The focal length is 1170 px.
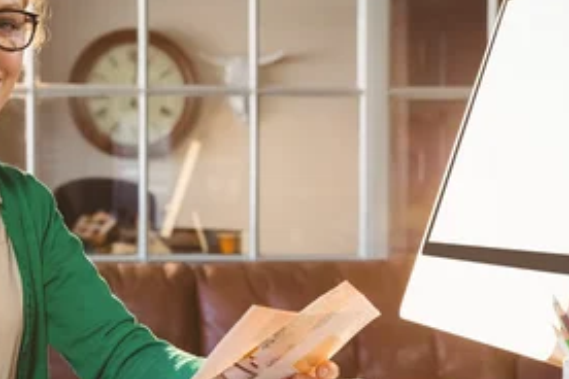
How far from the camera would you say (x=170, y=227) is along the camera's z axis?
391 cm

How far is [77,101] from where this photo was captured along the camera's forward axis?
3706 mm

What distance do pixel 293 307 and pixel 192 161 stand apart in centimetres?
113

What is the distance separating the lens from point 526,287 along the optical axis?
1.35 metres

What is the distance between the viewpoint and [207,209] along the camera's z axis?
4042mm

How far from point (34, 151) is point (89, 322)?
1906 mm

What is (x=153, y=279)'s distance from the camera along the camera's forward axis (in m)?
3.05

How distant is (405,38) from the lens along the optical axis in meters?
5.38

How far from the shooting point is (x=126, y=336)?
1.53m

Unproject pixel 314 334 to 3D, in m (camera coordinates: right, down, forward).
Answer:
(0.03, 0.16, 1.27)

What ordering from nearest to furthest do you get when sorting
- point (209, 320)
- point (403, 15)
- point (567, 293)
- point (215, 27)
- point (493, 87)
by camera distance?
point (567, 293) < point (493, 87) < point (209, 320) < point (215, 27) < point (403, 15)

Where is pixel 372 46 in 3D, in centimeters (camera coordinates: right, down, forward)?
(26, -42, 350)

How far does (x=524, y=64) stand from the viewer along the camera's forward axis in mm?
1557

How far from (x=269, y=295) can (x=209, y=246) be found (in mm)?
706

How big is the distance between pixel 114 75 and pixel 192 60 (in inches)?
11.7

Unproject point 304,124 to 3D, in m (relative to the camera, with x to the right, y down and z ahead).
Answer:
(0.08, -0.27, 4.84)

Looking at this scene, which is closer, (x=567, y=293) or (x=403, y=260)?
(x=567, y=293)

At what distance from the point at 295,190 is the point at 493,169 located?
326 cm

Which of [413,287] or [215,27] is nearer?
[413,287]

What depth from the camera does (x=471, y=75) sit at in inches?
185

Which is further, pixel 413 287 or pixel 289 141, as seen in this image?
pixel 289 141

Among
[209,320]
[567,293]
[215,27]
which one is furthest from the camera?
[215,27]

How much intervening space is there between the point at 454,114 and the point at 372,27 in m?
1.76
